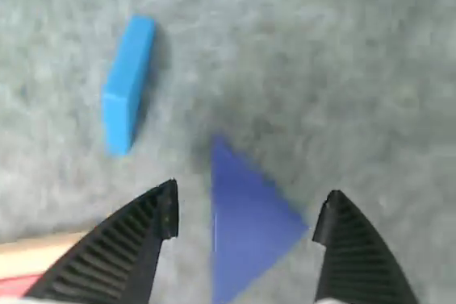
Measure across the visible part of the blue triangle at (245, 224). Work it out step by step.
Real size ≈ 3.4 cm
Edges: (213, 225), (305, 224)
Size in pixels = √((305 - 213)² + (225 - 224)²) = 92 px
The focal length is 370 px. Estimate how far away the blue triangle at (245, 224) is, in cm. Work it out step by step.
Depth = focal length × real size / size in pixels = 370 × 3.4 / 92 = 13.7 cm
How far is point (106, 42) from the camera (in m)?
0.125
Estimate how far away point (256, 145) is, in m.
0.133
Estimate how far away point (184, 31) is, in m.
0.124
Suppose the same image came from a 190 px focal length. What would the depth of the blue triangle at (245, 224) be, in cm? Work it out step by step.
Depth = focal length × real size / size in pixels = 190 × 3.4 / 92 = 7.0 cm
